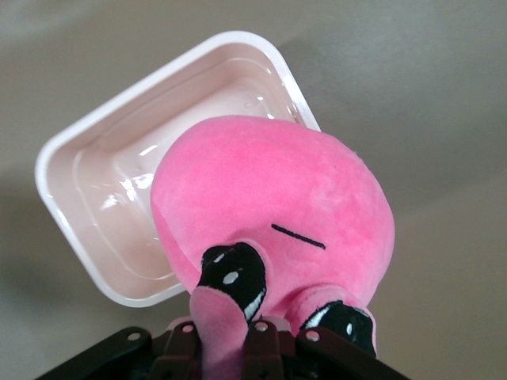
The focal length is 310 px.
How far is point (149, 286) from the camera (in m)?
0.40
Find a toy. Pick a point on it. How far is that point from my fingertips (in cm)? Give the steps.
Where the fingertips would meet: pixel (235, 302), depth ≈ 16.4 cm
Toy: pixel (273, 218), depth ≈ 16.8 cm
Forward = object depth − fingertip depth = 16.8 − 16.4 = 0.4 cm
Right of the fingertips ≈ 2.1 cm
Down from the fingertips ≈ -4.5 cm
Distance = √(forward² + right² + down²) = √(0.4² + 2.1² + (-4.5)²) = 5.0 cm
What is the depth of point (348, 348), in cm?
10.2
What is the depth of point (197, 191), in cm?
17.7
